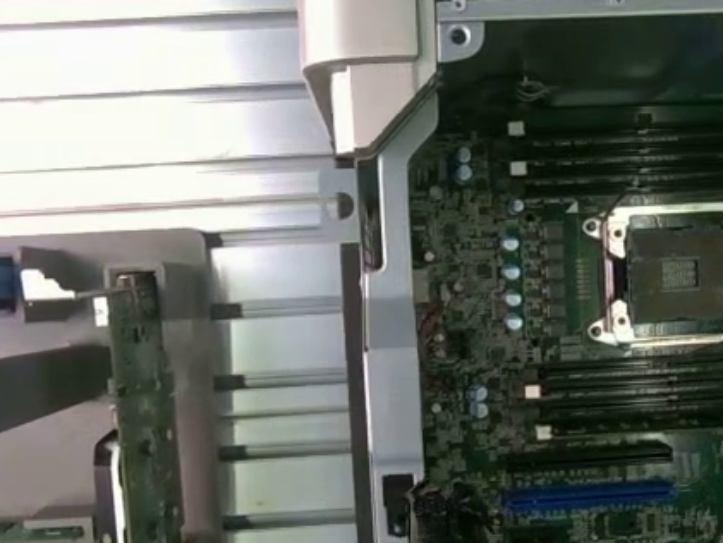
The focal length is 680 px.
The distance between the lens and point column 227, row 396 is 38.2 centimetres.
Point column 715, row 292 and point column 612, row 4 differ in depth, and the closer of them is point column 612, row 4.
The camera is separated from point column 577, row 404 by 34.9 centimetres.
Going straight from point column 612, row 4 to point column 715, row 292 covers 20.1 centimetres.
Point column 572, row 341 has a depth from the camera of 35.4 centimetres.
